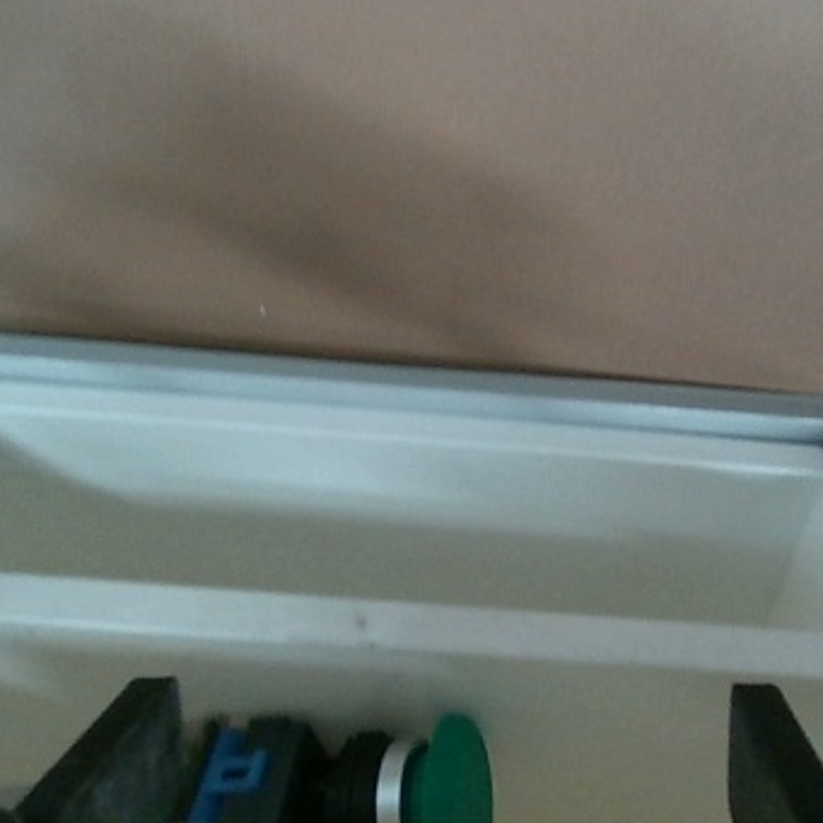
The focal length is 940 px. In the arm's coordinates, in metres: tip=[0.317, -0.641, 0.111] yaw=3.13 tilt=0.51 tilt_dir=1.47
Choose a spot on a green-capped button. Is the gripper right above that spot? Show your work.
Green-capped button: at (423, 797)
Spot straight below the gripper: (493, 394)
Offset right in the picture ~ -0.011 m
Offset up in the picture ~ -0.041 m
Picture right, in the arm's axes = (cos(yaw), sin(yaw)) = (cos(3.13), sin(3.13)) = (-1.000, 0.012)
Picture up, in the arm's axes = (-sin(yaw), cos(yaw)) = (-0.012, -1.000)
Move = offset right * picture right + offset up * picture up = -0.011 * (-1.000, 0.012) + (-0.041) * (-0.012, -1.000) = (0.011, 0.041) m
Target = tip + move = (0.317, -0.641) + (0.011, 0.041) = (0.328, -0.600) m
Length of the move = sqrt(0.011**2 + 0.041**2) = 0.042 m
Lined up (within 0.02 m)? 0.042 >= 0.02, so no
